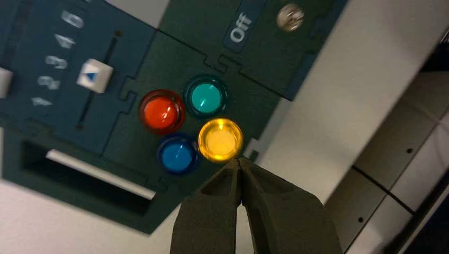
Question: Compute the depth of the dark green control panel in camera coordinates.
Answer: 0.145 metres

